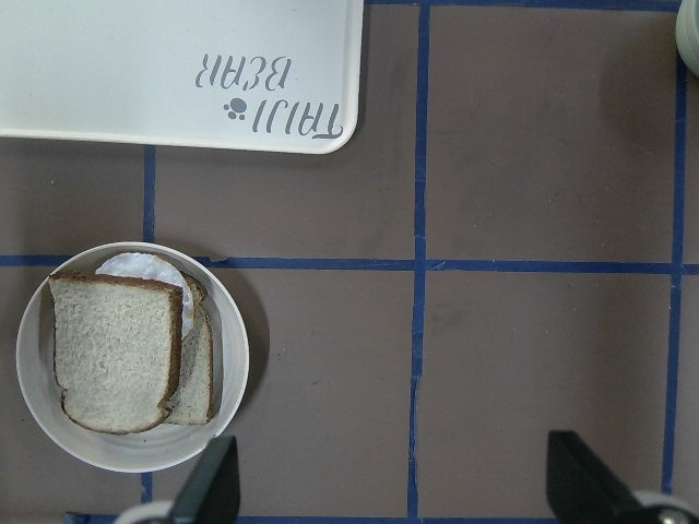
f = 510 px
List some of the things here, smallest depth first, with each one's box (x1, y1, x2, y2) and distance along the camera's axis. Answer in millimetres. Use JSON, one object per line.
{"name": "bread slice", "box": [49, 272, 182, 434], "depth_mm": 420}
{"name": "white round patty", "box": [95, 252, 193, 338], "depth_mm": 436}
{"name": "bread slice", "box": [166, 274, 214, 425], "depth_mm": 446}
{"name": "white plastic tray", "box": [0, 0, 363, 153], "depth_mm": 452}
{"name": "white bowl", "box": [16, 242, 249, 473], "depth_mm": 458}

